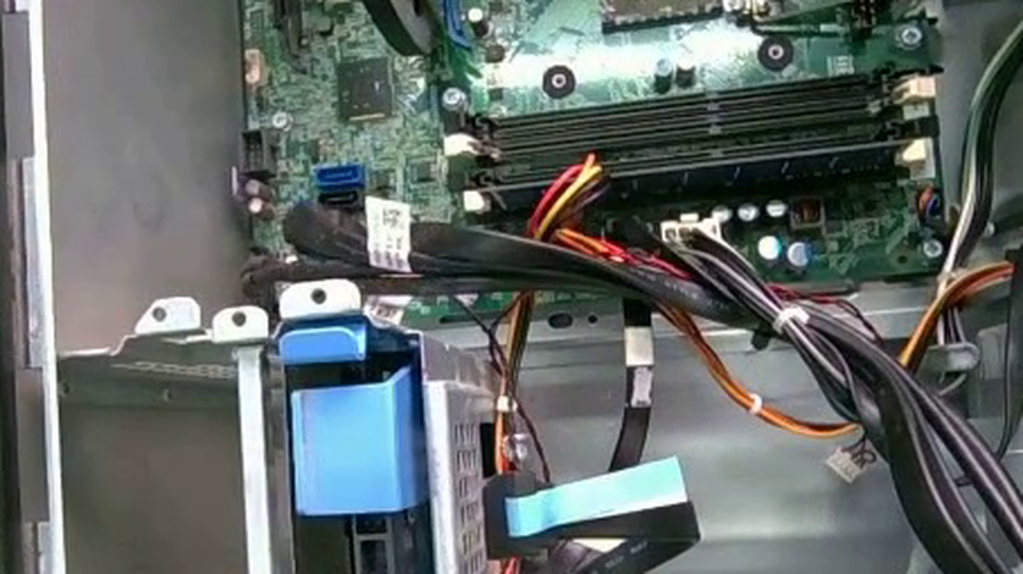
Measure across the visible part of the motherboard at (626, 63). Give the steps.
Real size ≈ 24.1 cm
Opposite edges: (246, 63), (936, 63)
Apparent size = 936 - 246 = 690 px
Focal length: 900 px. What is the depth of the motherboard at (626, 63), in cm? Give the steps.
Depth = focal length × real size / apparent size = 900 × 24.1 / 690 = 31.4 cm
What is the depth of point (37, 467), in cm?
18.3
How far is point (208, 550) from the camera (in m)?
0.290
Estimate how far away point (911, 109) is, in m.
0.292
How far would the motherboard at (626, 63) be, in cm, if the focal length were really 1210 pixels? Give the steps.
Depth = focal length × real size / apparent size = 1210 × 24.1 / 690 = 42.3 cm
